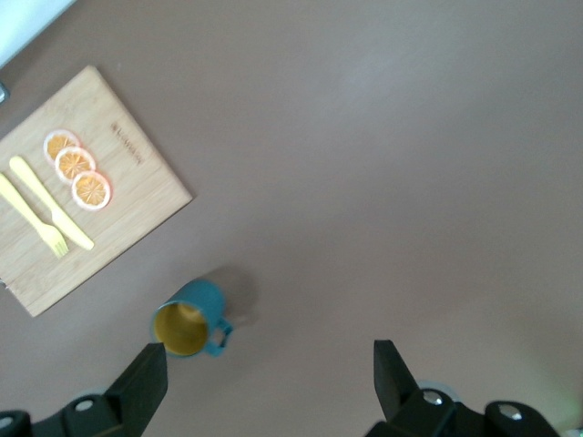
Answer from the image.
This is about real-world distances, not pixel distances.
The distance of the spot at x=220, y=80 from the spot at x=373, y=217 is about 12 in.
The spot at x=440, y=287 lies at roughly 21 in from the camera.
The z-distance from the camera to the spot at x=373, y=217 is 20 in.
